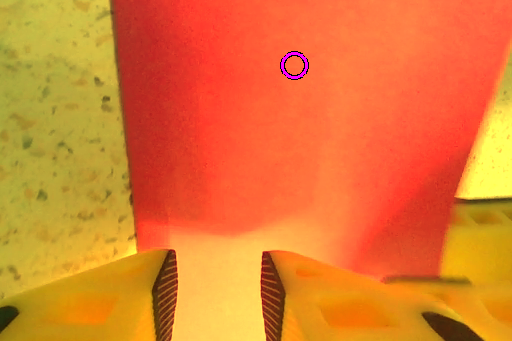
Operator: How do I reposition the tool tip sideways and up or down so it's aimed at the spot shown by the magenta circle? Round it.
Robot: 0.02 meters right; 0.04 meters up
